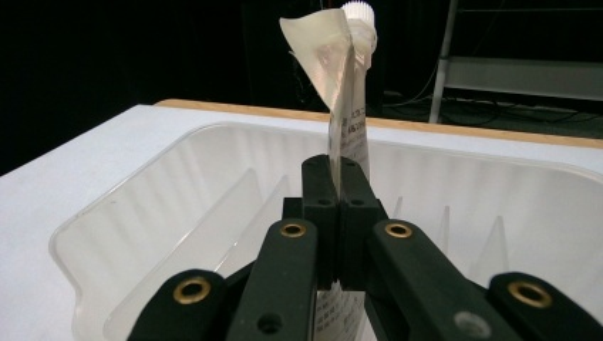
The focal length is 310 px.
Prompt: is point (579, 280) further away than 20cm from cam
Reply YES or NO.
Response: NO.

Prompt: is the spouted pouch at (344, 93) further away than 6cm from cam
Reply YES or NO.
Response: YES.

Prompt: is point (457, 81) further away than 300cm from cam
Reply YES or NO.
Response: NO.

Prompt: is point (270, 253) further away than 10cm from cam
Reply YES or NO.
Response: NO.

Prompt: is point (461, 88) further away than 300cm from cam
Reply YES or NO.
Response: NO.

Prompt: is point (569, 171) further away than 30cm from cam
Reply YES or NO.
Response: NO.

